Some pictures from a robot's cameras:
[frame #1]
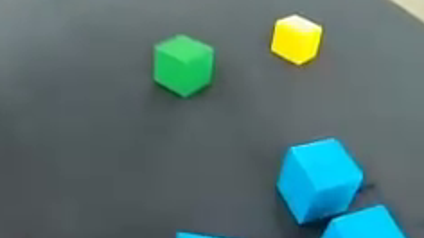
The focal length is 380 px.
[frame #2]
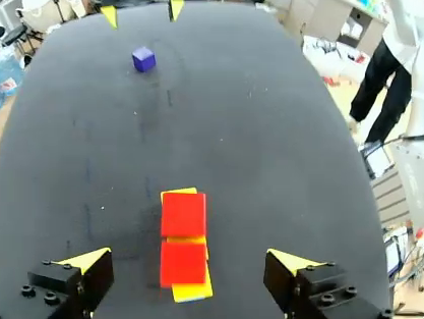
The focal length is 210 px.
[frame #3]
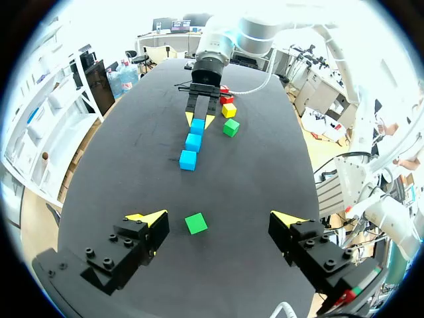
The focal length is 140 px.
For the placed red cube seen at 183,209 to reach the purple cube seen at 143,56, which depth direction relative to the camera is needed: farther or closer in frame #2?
Farther.
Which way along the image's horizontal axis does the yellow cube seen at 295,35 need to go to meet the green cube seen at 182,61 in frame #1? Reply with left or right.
Left.
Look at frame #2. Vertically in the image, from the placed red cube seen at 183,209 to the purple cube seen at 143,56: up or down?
Up.
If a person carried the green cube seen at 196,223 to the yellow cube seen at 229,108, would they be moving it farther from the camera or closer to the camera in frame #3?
Farther.
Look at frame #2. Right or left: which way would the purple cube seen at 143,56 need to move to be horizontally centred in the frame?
Right.
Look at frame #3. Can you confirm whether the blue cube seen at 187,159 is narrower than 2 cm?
No.
